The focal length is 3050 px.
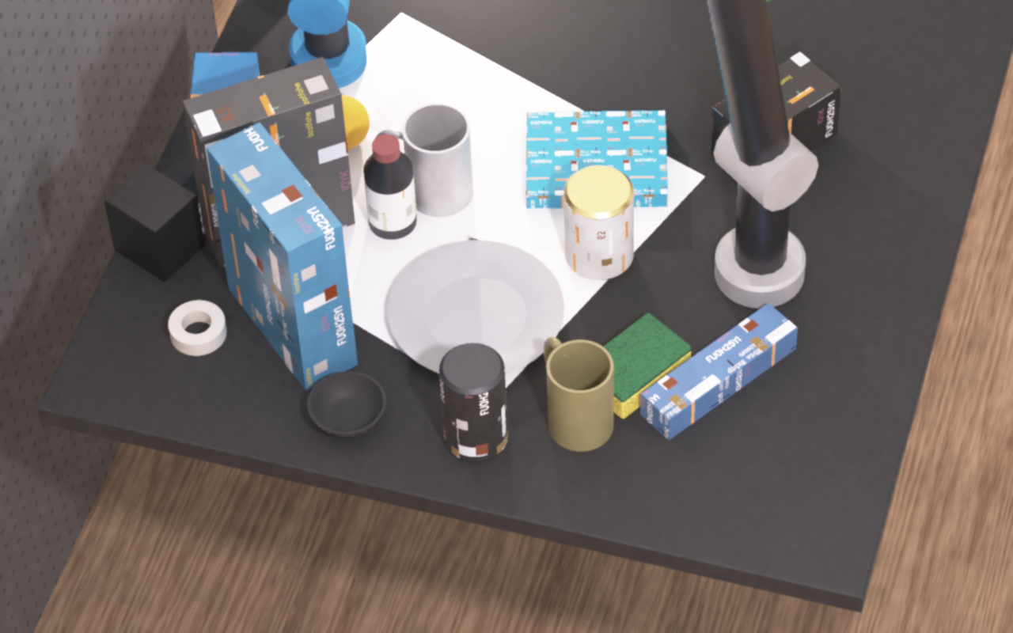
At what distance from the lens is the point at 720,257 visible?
323.8 cm

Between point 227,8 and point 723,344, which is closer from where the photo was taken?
point 723,344

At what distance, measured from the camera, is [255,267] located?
313.9 cm

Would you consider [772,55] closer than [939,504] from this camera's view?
Yes

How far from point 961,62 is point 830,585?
28.79 inches

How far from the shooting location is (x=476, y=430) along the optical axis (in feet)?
10.095

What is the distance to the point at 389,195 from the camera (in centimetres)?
325.4

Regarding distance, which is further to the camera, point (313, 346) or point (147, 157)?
point (147, 157)

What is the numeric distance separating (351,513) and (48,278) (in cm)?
54.7

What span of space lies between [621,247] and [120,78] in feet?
2.507

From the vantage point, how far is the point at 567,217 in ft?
10.543

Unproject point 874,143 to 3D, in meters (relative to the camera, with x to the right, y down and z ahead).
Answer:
(0.408, -0.192, 3.378)

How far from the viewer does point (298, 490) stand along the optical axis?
3.910m

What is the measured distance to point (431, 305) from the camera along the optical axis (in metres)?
3.248

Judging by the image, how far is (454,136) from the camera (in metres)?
3.324

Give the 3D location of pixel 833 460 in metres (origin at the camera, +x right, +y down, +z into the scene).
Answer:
(0.334, 0.148, 3.111)

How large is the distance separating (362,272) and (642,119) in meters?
0.363

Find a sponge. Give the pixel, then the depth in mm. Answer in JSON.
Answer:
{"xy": [643, 360], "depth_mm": 3156}

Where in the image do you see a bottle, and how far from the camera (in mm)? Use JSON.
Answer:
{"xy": [389, 190], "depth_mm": 3247}
